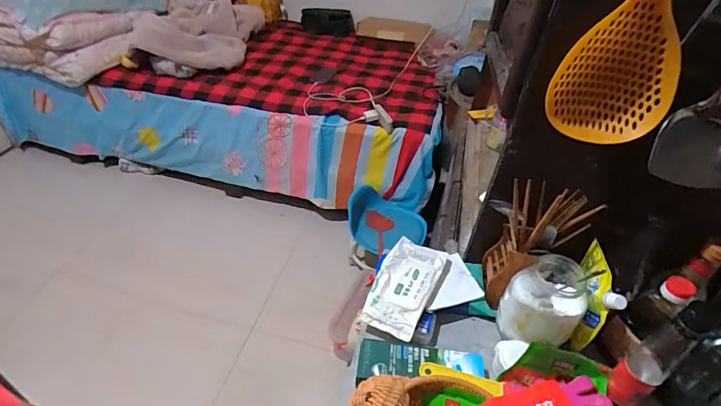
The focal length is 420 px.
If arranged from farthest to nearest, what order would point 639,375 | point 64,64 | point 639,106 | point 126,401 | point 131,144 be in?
1. point 131,144
2. point 64,64
3. point 126,401
4. point 639,375
5. point 639,106

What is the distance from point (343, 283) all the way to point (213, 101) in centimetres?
89.7

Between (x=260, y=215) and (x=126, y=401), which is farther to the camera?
(x=260, y=215)

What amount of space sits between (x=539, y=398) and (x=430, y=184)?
1187 millimetres

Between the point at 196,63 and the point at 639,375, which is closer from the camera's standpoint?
the point at 639,375

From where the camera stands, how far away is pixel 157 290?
163.3 centimetres

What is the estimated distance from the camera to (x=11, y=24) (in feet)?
4.97

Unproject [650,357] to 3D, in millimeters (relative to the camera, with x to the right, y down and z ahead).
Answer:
(414, 221, 601)

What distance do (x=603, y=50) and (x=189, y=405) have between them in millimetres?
1517

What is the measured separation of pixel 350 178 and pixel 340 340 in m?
0.68

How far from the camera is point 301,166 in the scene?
174.0 centimetres

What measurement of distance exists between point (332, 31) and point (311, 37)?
0.11 metres

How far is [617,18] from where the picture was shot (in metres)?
0.48

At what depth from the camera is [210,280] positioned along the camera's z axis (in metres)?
1.64

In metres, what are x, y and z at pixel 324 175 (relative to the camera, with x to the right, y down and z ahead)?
(-0.148, -0.115, 1.731)

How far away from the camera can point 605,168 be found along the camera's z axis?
58.9 cm

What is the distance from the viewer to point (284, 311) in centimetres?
154.8

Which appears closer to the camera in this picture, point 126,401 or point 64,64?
point 126,401

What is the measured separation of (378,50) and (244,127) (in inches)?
30.76

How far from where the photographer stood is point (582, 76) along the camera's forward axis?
1.771 feet

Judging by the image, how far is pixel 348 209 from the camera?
1725mm

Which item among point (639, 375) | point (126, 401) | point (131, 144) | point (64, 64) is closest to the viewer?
point (639, 375)

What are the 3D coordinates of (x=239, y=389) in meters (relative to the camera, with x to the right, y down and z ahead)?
(-0.403, 0.620, 1.404)
